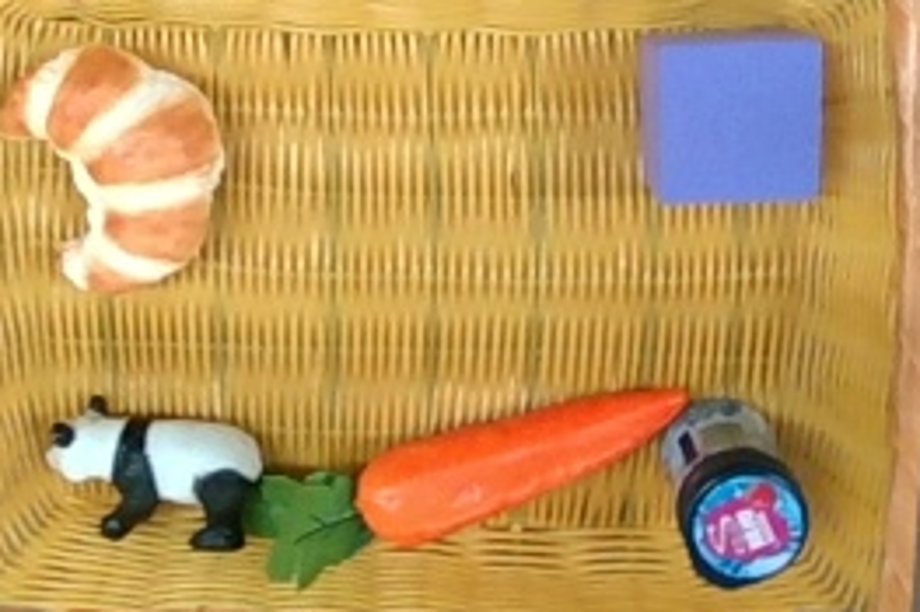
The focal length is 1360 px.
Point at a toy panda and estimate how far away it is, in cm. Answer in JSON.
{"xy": [180, 463], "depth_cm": 56.1}
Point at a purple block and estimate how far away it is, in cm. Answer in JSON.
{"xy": [732, 99], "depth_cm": 50.4}
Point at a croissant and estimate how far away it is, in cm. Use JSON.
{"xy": [134, 134], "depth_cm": 52.5}
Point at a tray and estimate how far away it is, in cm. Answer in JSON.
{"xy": [439, 253], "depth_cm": 57.8}
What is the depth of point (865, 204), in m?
0.530
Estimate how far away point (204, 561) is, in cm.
56.9
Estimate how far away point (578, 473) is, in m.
0.566
